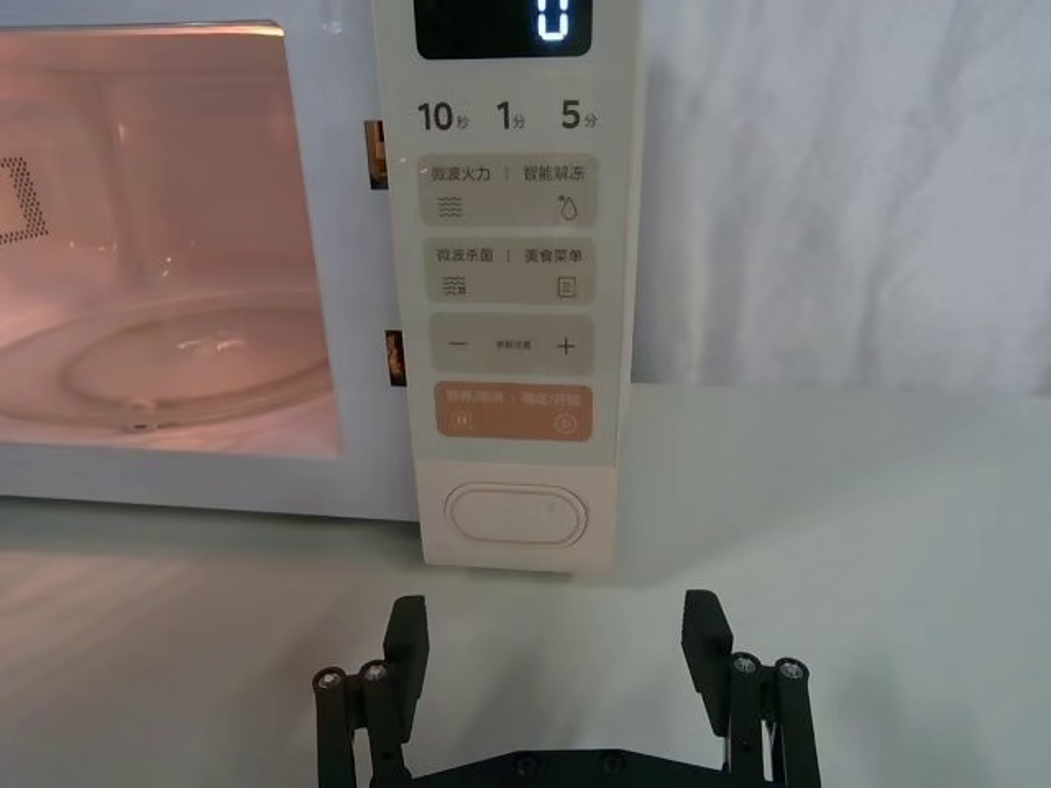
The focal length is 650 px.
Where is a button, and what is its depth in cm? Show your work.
Pixel: (518, 514)
Edge pixels: (447, 511), (586, 517)
Span in pixels = sqrt((586 - 447)**2 + (517 - 511)**2) = 139 px
Physical span ~ 5.6 cm
Depth = focal length * physical span / span in pixels = 650 * 5.6 / 139 = 26.2 cm
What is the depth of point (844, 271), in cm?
50.6
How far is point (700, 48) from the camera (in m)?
0.457
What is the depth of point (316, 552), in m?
0.303
